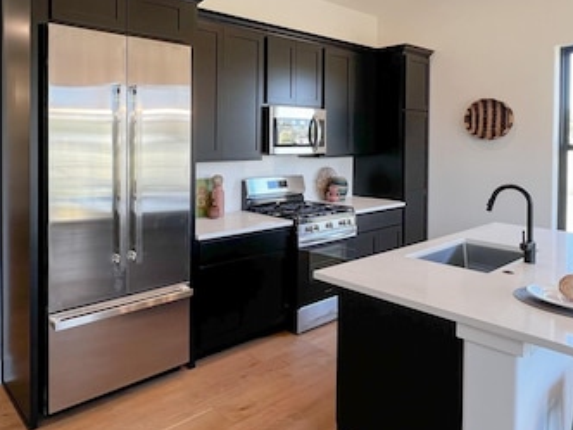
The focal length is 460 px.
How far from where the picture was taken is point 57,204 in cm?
218

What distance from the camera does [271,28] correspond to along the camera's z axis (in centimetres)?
364

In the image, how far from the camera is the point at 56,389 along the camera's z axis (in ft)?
7.69

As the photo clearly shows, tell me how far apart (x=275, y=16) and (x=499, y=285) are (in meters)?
3.10

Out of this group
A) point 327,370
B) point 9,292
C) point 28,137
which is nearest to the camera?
point 28,137

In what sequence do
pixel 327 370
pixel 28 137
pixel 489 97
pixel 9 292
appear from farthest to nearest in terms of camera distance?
1. pixel 489 97
2. pixel 327 370
3. pixel 9 292
4. pixel 28 137

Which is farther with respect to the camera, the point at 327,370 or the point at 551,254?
the point at 327,370

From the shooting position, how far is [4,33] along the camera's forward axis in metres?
2.28

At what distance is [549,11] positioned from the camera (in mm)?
4258

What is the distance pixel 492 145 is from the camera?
476 centimetres

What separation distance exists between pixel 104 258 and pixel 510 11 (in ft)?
13.8

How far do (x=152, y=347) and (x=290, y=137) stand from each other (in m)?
2.05

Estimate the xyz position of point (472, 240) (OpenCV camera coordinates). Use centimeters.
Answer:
(102, 11, 293)

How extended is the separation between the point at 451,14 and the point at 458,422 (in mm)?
4074

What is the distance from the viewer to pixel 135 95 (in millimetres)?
2406

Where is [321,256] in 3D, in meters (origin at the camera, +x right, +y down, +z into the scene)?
(0.23, 0.29, 3.75)

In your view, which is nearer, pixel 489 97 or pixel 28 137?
pixel 28 137

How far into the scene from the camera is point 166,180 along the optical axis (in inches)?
104

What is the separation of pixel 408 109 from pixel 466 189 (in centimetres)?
98

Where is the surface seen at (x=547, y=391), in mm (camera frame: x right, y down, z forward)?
(893, 598, 1943)

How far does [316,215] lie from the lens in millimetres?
3761

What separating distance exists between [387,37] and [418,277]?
3.91 meters

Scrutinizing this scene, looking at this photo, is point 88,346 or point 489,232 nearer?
point 88,346
